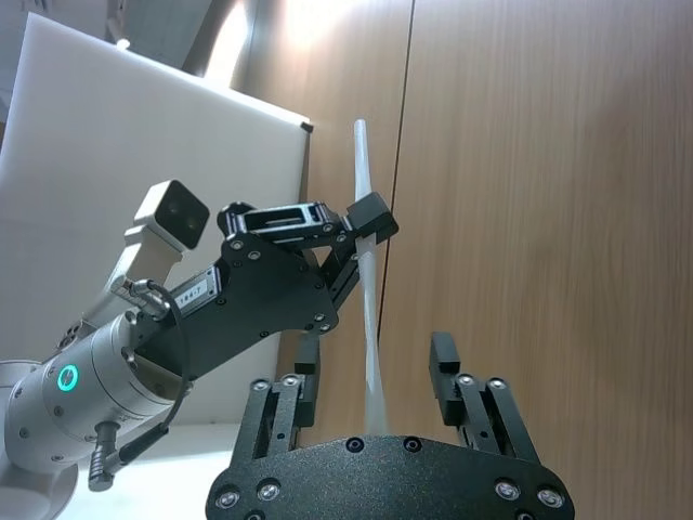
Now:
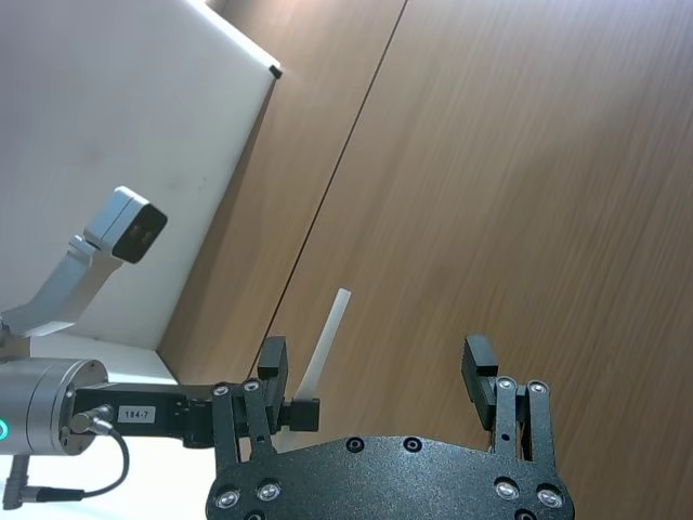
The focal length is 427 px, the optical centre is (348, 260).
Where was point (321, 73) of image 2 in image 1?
[350, 114]
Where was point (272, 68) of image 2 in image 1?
[303, 125]
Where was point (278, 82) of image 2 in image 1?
[312, 135]
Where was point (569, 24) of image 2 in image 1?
out of view
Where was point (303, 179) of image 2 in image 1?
hidden
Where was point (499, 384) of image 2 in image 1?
on the gripper
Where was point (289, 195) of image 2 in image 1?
hidden
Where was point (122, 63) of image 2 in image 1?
[174, 159]
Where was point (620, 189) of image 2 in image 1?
out of view
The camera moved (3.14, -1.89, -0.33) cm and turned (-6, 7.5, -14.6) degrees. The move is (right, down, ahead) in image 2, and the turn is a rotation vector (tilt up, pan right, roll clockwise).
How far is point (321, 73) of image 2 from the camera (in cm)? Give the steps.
Match in image 1: (350, 114)
Lens distortion: small
Without the rotation = (350, 114) rotated by (6, -7.5, 14.6) degrees = (338, 60)
Shift in x = 338 - 321 = 17 px
Pixels from centre = 338 - 348 = -10 px
Depth = (focal length * move right - pixels from centre * move ahead) / shift = (427 * 3.14 - (-10) * (-0.33)) / 17 = (1340.78 - 3.3) / 17 = 1337.48 / 17 = 78.7 cm
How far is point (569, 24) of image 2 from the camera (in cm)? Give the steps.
Match in image 1: out of view, so can't triangulate
Depth ≈ 44.1 cm
